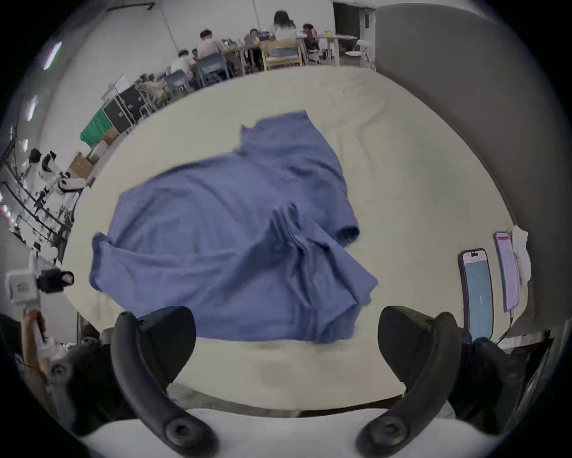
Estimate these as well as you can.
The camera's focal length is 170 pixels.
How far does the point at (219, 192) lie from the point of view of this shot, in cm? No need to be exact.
30 cm
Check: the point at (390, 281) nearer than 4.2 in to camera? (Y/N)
N
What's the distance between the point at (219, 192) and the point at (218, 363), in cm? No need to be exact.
29 cm
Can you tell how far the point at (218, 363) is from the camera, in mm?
174 mm
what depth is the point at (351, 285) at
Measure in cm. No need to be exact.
19 cm
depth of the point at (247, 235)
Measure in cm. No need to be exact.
25 cm
